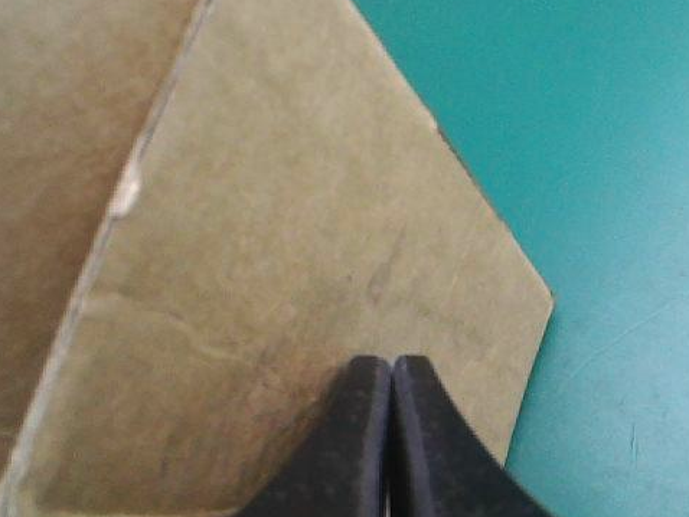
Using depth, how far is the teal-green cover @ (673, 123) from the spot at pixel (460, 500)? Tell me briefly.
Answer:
I'd say 8 in.
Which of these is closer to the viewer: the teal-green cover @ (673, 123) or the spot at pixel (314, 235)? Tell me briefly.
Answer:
Closer: the spot at pixel (314, 235)
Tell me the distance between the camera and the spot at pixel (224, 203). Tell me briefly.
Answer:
Roughly 4 in.
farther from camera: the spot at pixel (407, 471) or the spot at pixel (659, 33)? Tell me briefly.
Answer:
The spot at pixel (659, 33) lies farther out.
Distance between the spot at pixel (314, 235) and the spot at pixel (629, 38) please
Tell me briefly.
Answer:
It's about 8 in.
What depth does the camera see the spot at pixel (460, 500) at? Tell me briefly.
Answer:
The camera is 3 in from the spot at pixel (460, 500).
